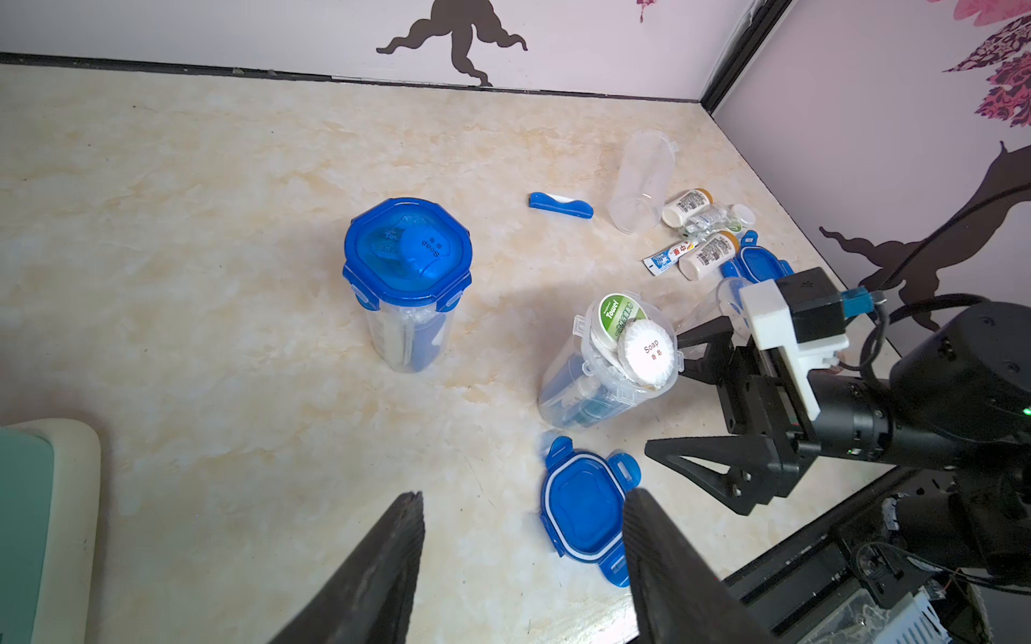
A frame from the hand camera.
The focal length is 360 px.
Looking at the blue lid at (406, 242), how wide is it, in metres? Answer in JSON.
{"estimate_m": 0.083}
